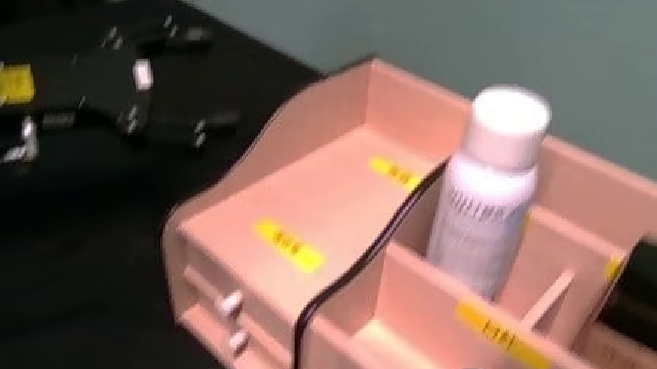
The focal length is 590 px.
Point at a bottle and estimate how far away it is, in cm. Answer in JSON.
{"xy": [488, 187], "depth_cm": 27.0}
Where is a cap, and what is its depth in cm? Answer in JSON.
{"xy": [507, 123], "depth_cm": 25.6}
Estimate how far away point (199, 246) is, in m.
0.343
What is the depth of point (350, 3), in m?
0.637
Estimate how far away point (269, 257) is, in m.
0.333
